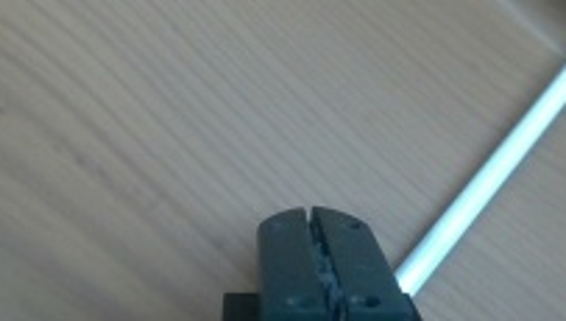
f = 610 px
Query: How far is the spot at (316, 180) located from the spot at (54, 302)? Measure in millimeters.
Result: 53 millimeters
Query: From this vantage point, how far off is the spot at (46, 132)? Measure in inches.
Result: 4.5 inches
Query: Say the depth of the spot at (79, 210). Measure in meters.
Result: 0.110 meters
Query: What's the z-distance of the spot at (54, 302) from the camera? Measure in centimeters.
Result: 10.6 centimeters
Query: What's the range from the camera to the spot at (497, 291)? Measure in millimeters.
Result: 114 millimeters
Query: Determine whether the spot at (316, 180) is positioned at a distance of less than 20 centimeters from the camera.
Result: Yes
